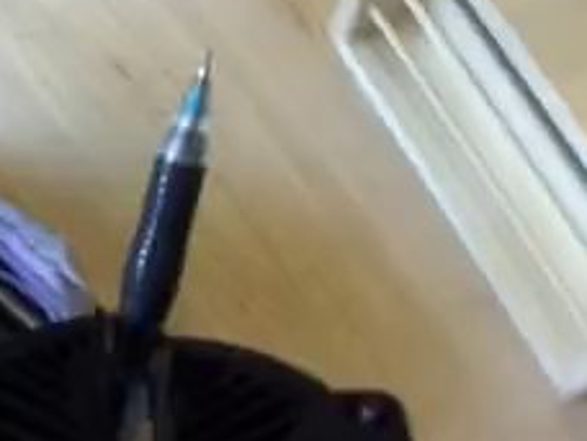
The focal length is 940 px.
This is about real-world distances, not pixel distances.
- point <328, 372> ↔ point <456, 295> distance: 0.07 m
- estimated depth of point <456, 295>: 0.42 m
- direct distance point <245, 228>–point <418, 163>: 0.08 m
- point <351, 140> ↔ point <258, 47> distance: 0.06 m
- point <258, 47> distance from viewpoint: 0.45 m
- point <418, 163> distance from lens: 0.43 m
